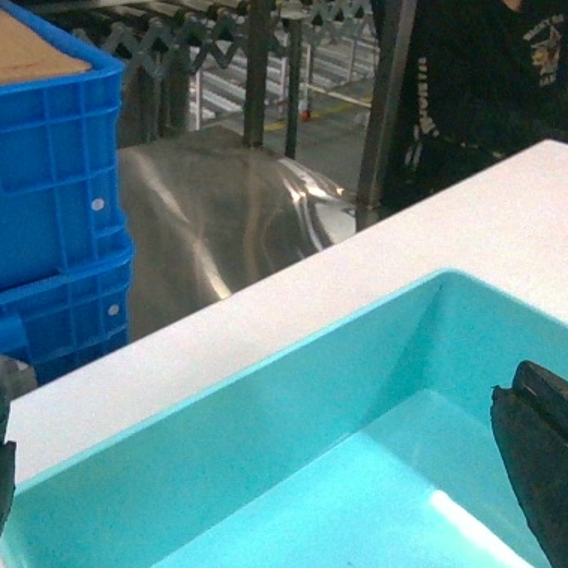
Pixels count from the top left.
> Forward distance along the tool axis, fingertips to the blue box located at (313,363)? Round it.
roughly 18 cm
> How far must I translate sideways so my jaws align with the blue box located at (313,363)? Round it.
5 cm right
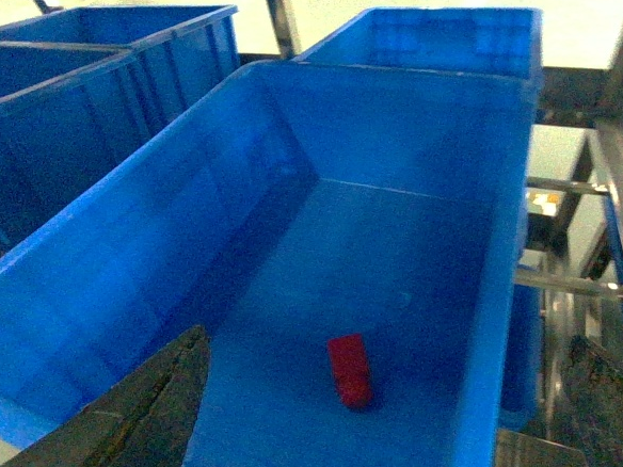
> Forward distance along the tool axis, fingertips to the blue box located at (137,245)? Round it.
roughly 25 cm
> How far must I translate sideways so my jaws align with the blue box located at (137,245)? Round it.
20 cm left
